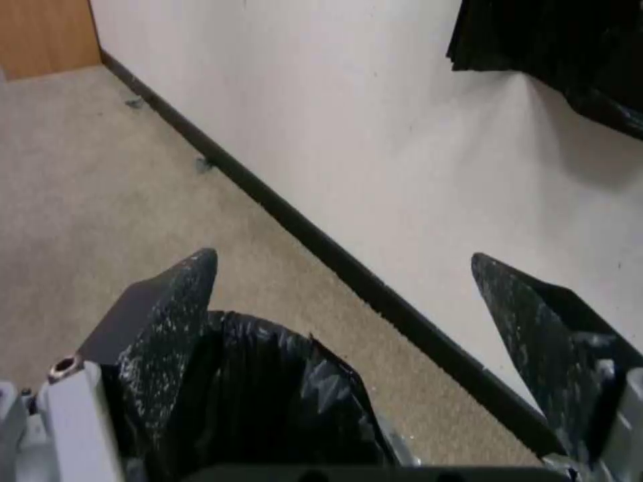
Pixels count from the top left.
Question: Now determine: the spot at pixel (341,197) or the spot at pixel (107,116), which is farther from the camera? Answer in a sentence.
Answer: The farther one is the spot at pixel (107,116).

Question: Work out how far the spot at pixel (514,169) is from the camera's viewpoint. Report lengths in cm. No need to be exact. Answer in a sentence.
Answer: That's 42cm.

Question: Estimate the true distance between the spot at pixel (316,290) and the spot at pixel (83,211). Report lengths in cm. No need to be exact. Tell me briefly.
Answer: Close to 65cm.

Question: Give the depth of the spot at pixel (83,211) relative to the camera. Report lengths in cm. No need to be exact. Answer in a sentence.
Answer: Its depth is about 85cm.

